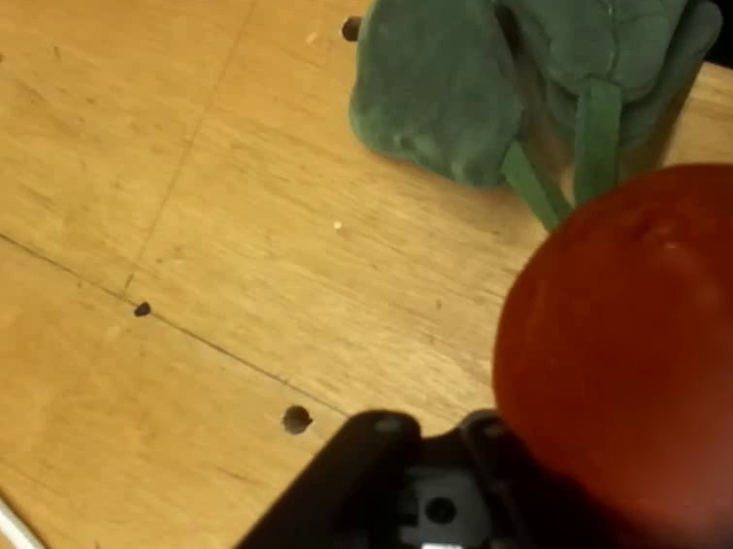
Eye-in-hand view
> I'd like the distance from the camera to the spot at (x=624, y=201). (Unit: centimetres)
I'd estimate 11.6 centimetres.
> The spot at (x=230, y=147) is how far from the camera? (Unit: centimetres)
25.8 centimetres, roughly.
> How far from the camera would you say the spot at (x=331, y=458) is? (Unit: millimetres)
116 millimetres from the camera.
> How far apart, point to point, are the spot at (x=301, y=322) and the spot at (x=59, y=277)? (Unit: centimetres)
Close to 9.8 centimetres.
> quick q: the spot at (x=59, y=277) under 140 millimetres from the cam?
no
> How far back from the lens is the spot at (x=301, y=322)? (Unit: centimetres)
It's about 23.7 centimetres away.
